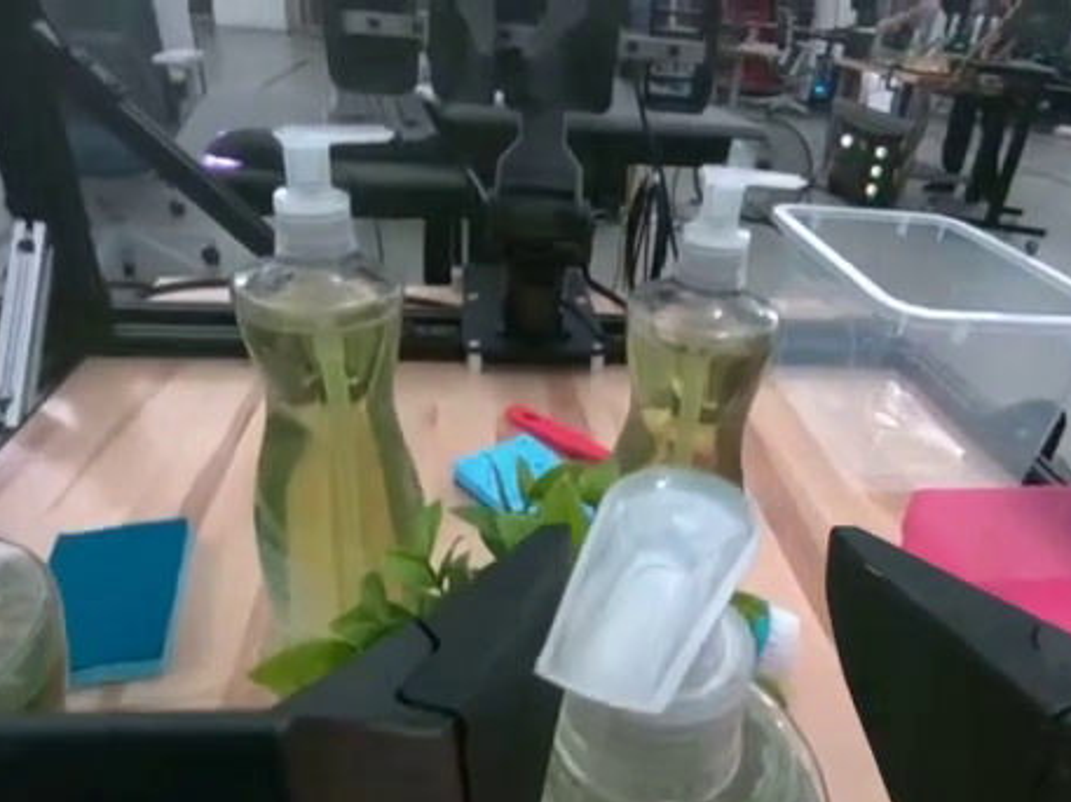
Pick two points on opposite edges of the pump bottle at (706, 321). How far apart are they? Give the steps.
Physical size ≈ 5.9 cm
Edges: (630, 308), (775, 334)
Size in the image = √((775 - 630)² + (334 - 308)²) = 147 px
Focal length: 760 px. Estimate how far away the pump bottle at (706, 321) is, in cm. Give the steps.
Depth = focal length × physical size / size in the image = 760 × 5.9 / 147 = 30.5 cm
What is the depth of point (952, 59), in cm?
461.5
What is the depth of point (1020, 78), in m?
4.430
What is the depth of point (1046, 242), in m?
4.687
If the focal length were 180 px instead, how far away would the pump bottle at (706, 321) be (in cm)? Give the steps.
Depth = focal length × physical size / size in the image = 180 × 5.9 / 147 = 7.2 cm
